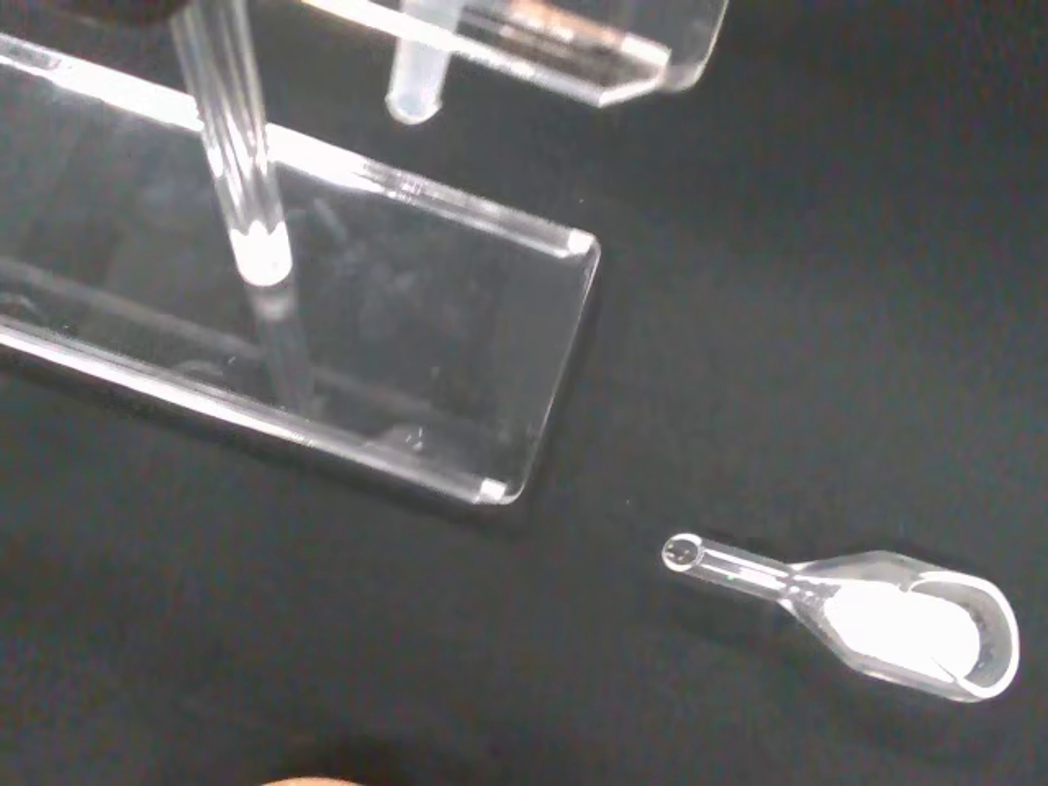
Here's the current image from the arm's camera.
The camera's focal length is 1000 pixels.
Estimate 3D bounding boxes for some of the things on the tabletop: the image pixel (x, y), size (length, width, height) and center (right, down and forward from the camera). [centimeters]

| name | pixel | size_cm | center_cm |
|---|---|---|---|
| glass weighing funnel | [889, 616] | [10.4, 3.4, 1.7] | [9.4, 6.2, 29.8] |

